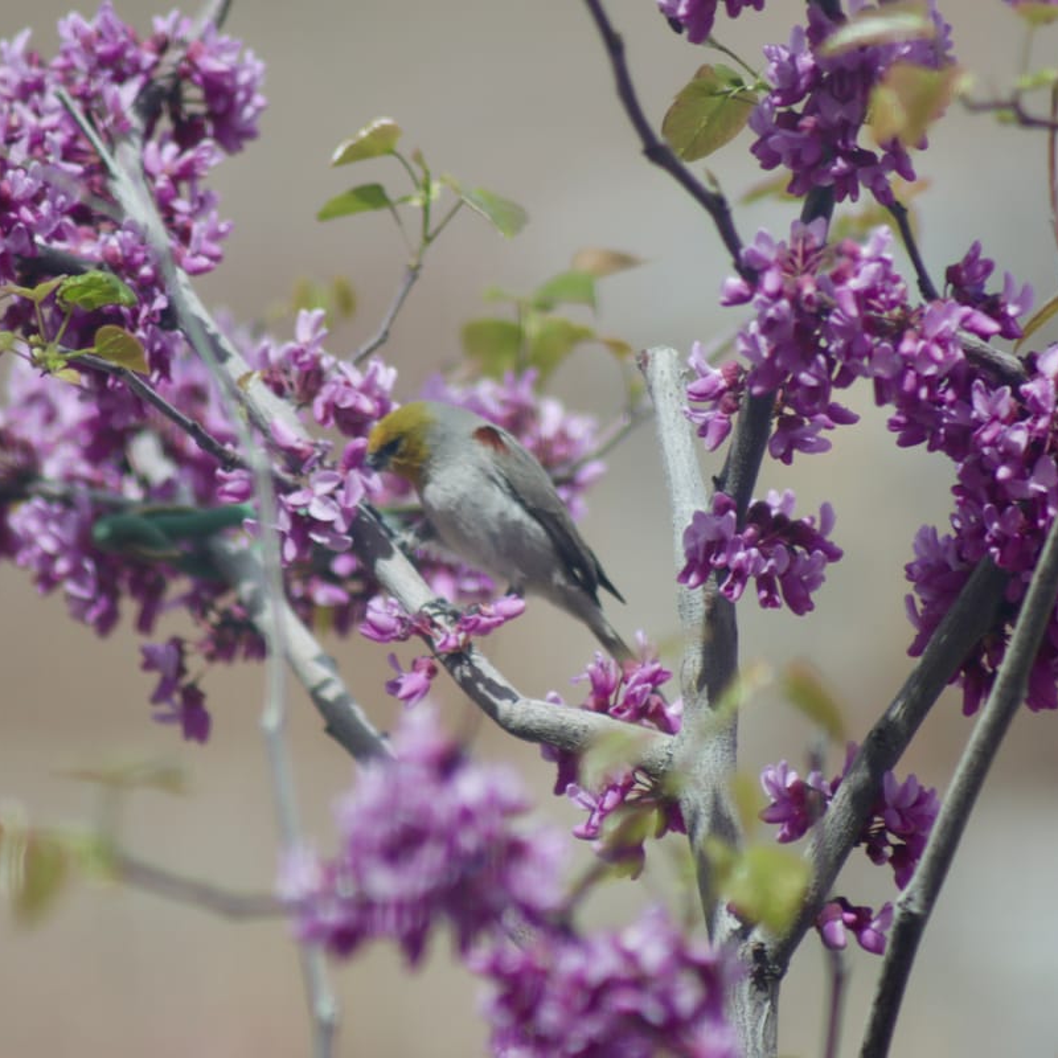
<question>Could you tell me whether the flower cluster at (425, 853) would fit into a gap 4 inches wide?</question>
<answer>yes</answer>
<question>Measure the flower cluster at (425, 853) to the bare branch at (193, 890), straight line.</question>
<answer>approximately 3.0 inches</answer>
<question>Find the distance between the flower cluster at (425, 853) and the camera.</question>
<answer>approximately 20.8 inches</answer>
